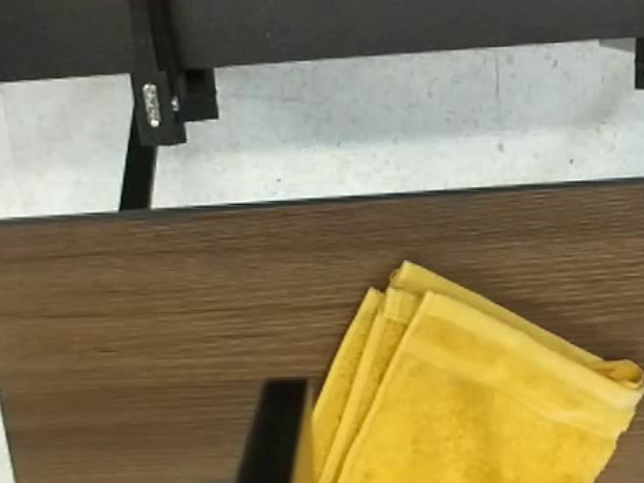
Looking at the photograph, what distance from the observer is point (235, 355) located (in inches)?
24.19

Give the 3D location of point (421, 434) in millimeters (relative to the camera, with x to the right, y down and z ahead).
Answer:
(61, 118, 610)

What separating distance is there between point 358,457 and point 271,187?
766 mm

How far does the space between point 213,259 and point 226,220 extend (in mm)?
25

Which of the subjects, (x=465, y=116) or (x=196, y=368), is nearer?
(x=196, y=368)

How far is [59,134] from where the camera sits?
53.00 inches

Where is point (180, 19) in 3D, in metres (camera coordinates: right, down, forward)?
(-0.065, -0.104, 0.495)

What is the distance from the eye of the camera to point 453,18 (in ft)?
1.608

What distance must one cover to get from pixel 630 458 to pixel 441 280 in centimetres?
17.0

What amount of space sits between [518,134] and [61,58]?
0.882 metres

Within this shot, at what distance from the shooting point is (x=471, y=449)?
2.002 feet

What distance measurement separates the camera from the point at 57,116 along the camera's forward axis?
134.0 cm

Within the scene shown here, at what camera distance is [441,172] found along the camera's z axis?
4.352 ft

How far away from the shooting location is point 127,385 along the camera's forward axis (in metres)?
0.626

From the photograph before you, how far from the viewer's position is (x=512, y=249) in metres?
0.578

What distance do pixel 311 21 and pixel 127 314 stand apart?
0.219 m

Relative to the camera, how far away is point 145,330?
2.017ft

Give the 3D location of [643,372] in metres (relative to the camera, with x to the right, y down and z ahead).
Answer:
(0.194, 0.079, 0.589)

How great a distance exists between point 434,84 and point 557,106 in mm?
163

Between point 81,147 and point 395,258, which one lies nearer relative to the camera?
point 395,258

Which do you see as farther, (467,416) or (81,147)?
(81,147)
